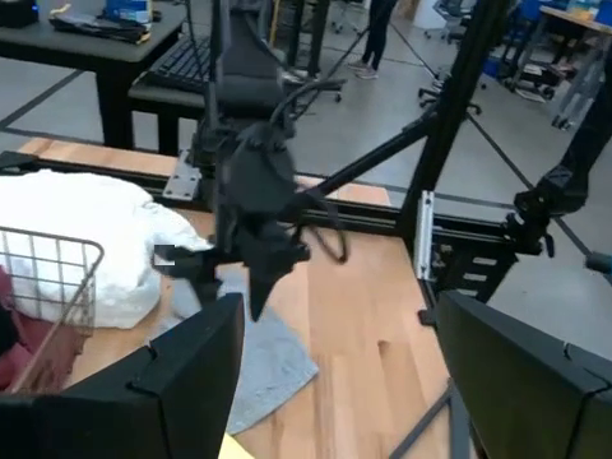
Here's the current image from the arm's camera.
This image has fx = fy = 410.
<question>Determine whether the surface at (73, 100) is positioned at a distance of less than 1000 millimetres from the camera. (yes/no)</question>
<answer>No.</answer>
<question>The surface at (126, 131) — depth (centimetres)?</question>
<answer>101.6</answer>
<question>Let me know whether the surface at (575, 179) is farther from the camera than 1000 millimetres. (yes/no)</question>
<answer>No.</answer>
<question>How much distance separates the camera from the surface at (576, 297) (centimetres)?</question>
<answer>219.4</answer>
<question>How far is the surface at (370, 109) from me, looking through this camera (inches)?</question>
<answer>155.1</answer>
